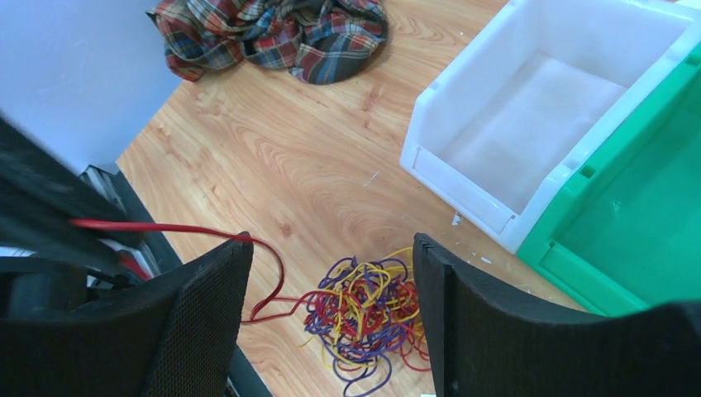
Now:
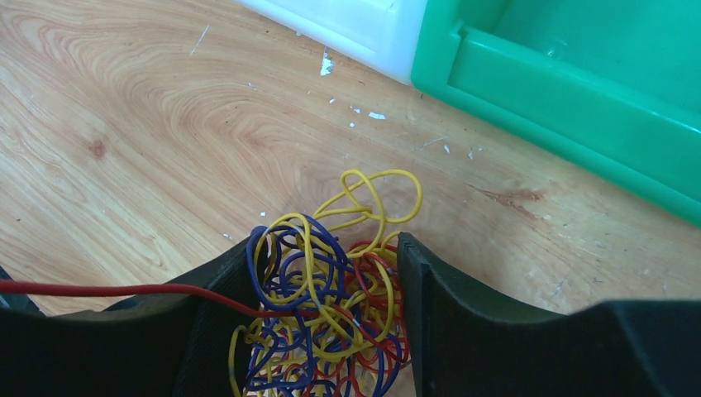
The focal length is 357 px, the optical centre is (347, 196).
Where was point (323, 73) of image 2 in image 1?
[453, 223]
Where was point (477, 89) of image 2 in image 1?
[555, 272]
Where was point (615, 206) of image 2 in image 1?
hidden
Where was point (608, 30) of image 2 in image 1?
[638, 247]
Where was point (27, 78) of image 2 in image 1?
[242, 169]
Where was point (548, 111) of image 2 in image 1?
[594, 296]
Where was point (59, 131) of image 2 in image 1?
[259, 210]
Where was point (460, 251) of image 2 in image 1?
hidden
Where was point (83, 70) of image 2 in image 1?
[284, 175]
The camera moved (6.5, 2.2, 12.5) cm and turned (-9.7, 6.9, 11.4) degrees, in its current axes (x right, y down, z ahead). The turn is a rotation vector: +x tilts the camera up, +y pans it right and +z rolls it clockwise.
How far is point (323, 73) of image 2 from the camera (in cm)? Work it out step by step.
Same point in image 1: (453, 223)
Lens distortion: small
Without the rotation = (453, 223) rotated by (9.7, -6.9, -11.4) degrees = (405, 146)
Parallax in x = 405 - 323 = 82 px
Pixels from centre = 405 - 347 = 58 px
Depth = (focal length * move right - pixels from centre * move ahead) / parallax = (357 * 6.5 - 58 * 12.5) / 82 = (2320.5 - 725) / 82 = 1595.5 / 82 = 19.5 cm
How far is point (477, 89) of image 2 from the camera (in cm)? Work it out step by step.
Same point in image 1: (555, 272)
Lens distortion: small
Without the rotation = (555, 272) rotated by (9.7, -6.9, -11.4) degrees = (503, 173)
Parallax in y = 173 - 89 = 84 px
Pixels from centre = 173 - 196 = -23 px
Depth = (focal length * move down - pixels from centre * move ahead) / parallax = (357 * 2.2 - (-23) * 12.5) / 84 = (785.4 - (-287.5)) / 84 = 1072.9 / 84 = 12.8 cm
